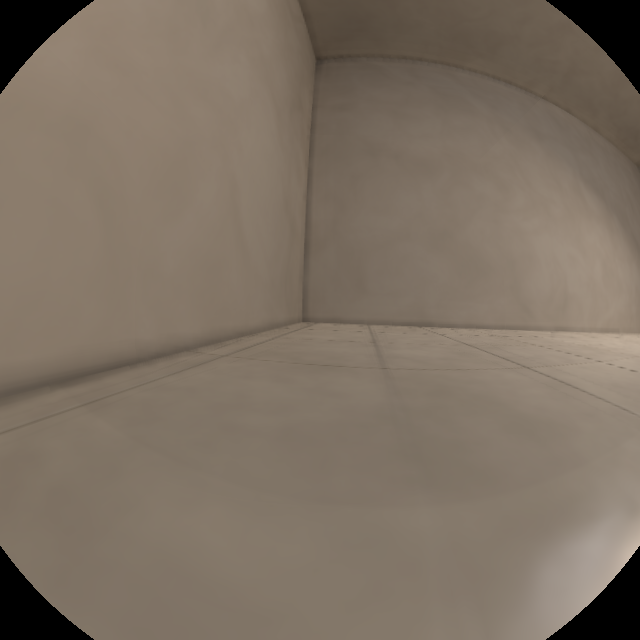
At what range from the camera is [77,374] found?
19.3 cm

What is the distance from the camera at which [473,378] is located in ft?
0.987

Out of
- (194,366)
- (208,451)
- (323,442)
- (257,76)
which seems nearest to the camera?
(208,451)

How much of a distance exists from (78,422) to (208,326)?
0.427 m

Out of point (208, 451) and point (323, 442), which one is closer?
point (208, 451)

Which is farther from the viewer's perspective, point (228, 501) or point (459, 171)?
point (459, 171)

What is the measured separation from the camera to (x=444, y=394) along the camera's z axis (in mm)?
249

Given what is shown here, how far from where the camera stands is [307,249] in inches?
55.28

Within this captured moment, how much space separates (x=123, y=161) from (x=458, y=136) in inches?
77.82

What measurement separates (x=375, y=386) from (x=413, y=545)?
9.03 inches

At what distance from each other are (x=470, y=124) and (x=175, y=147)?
2052 millimetres

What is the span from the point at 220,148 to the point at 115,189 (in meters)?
0.354

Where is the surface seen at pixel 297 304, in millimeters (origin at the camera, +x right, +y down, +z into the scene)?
(-127, -87, 1321)

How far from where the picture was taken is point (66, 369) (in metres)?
0.175

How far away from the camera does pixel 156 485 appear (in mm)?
86

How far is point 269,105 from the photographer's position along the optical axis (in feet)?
2.217

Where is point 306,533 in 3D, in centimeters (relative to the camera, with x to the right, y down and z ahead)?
(-0.6, 9.6, 7.5)

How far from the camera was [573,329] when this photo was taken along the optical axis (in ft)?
3.499

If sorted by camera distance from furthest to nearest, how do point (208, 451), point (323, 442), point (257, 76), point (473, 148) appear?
point (473, 148) > point (257, 76) > point (323, 442) > point (208, 451)

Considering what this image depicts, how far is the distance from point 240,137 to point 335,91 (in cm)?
156.1

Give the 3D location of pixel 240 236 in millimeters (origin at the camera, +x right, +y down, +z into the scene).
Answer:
(-238, -250, 650)

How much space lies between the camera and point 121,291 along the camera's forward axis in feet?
0.908

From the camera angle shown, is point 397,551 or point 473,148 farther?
point 473,148
